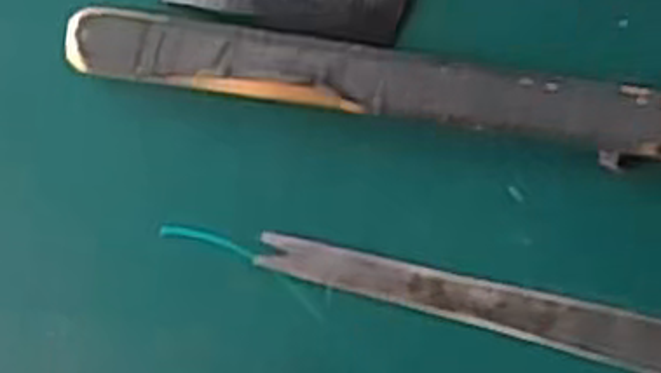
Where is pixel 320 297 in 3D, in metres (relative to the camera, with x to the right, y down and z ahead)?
(-0.004, 0.037, 0.437)

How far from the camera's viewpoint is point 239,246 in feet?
1.425

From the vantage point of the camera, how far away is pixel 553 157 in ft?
1.416

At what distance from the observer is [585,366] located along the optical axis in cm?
44.1

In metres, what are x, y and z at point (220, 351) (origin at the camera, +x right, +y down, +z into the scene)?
(-0.038, 0.056, 0.442)

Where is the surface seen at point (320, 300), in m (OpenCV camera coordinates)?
(-0.004, 0.039, 0.437)

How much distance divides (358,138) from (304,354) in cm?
7.6

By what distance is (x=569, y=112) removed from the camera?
42.2 cm

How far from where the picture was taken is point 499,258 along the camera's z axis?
0.447 m

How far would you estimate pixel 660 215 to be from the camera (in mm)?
444

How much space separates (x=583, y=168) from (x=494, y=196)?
0.031m

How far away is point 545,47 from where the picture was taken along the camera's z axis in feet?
1.444

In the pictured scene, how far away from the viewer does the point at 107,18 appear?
0.414 meters

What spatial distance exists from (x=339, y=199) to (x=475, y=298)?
5.8 cm

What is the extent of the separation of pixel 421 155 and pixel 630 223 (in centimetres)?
7.7

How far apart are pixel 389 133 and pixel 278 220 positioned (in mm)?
48

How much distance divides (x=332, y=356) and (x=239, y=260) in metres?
0.045

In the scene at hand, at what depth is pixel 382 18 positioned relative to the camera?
1.411 ft
